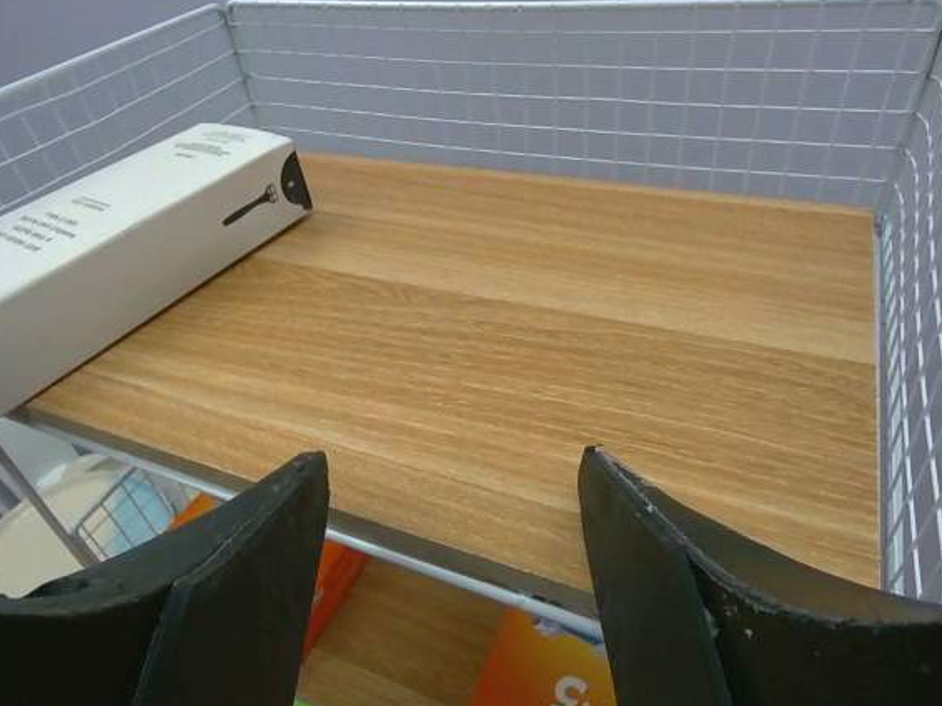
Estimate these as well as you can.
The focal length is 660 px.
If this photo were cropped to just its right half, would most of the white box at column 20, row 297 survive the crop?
no
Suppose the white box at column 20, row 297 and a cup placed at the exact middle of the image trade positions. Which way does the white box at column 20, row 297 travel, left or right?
right
